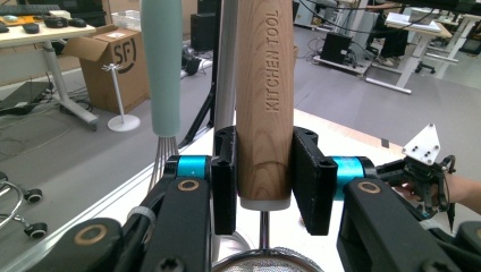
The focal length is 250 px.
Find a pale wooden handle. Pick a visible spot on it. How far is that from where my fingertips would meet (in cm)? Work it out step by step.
Where the fingertips would meet: pixel (263, 149), depth ≈ 11.2 cm
Pale wooden handle: pixel (264, 99), depth ≈ 9.7 cm
Ahead = object depth - fingertip depth = 9.7 - 11.2 = -1.5 cm
Right of the fingertips ≈ -0.1 cm
Down from the fingertips ≈ -2.1 cm
Distance = sqrt(ahead^2 + right^2 + down^2) = sqrt((-1.5)^2 + (-0.1)^2 + (-2.1)^2) = 2.6 cm
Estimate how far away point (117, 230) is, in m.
0.056
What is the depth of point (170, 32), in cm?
15.2
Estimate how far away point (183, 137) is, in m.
1.684
